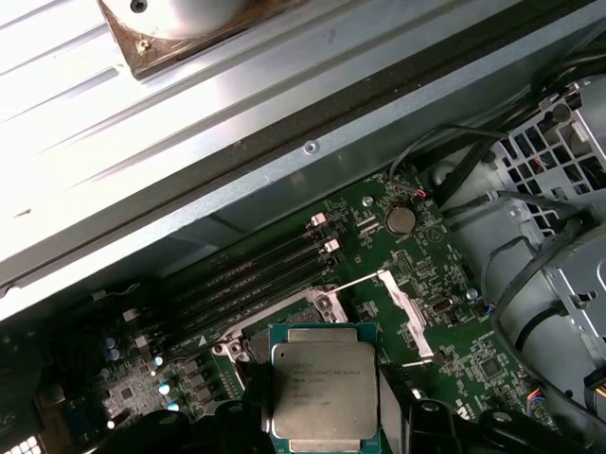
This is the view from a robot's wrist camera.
Input: Say which is nearer to the lens: the spot at (209, 101) or the spot at (294, 364).
Output: The spot at (294, 364) is the nearer one.
Input: How far does the spot at (436, 25) lie from the point of view of this shot?
Output: It's about 300 millimeters away.
Input: Say the depth of the spot at (21, 300).
Output: Roughly 129 millimeters.
Input: Camera-to-spot at (292, 193) range?
Output: 218 millimeters from the camera.
